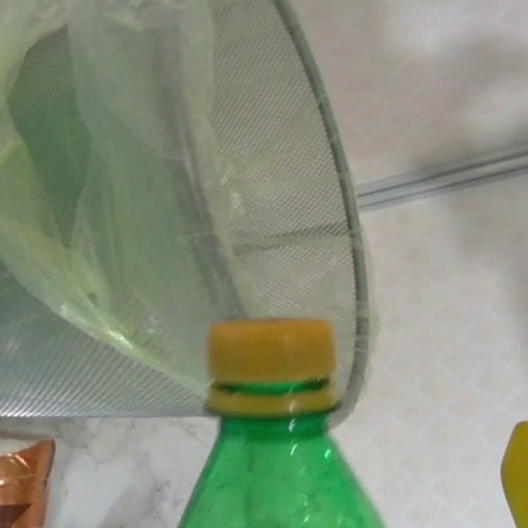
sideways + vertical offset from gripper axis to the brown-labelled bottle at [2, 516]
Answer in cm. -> 14.9cm to the left and 24.1cm down
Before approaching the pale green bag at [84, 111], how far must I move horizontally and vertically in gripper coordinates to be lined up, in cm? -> 4.6cm to the left and 3.4cm up
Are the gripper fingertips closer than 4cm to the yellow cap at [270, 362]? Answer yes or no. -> yes
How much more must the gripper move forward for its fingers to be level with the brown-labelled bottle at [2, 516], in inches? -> 6.4in
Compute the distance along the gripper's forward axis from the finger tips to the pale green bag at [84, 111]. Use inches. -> 4.1in
